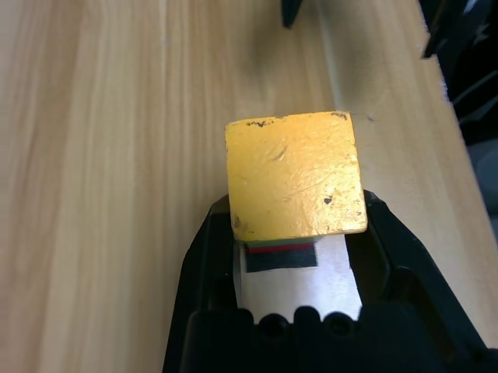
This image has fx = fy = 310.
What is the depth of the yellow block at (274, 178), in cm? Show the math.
Real span ≈ 4.2 cm
Opposite edges: (228, 183), (359, 170)
Span in pixels = sqrt((359 - 228)^2 + (183 - 170)^2) = 132 px
Depth = focal length * real span / span in pixels = 310 * 4.2 / 132 = 9.9 cm
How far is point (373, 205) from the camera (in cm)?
10.2
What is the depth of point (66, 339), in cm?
20.3
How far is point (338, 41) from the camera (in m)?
0.27
